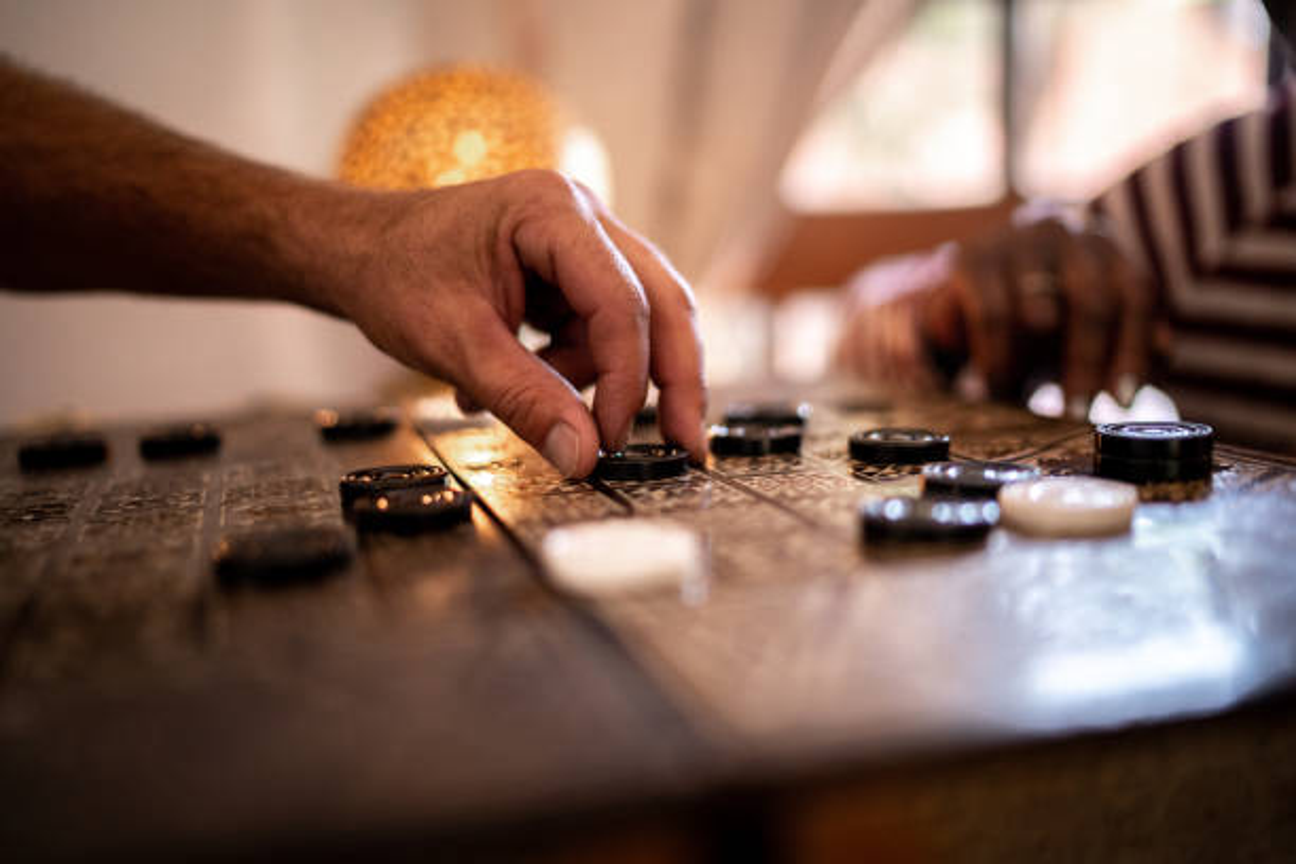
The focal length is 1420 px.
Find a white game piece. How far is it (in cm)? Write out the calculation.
Location: (623, 555)
Edges: (541, 555), (702, 555)
Size in the image = 702 - 541 = 161 px
Actual size ≈ 3.4 cm
Depth = focal length * actual size / size in the image = 1420 * 3.4 / 161 = 30.0 cm
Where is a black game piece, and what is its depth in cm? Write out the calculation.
Location: (926, 519)
Edges: (860, 522), (998, 517)
Size in the image = sqrt((998 - 860)^2 + (522 - 517)^2) = 138 px
Actual size ≈ 3.1 cm
Depth = focal length * actual size / size in the image = 1420 * 3.1 / 138 = 31.9 cm
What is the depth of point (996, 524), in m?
0.330
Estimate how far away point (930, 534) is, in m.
0.317
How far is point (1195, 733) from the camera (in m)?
0.250
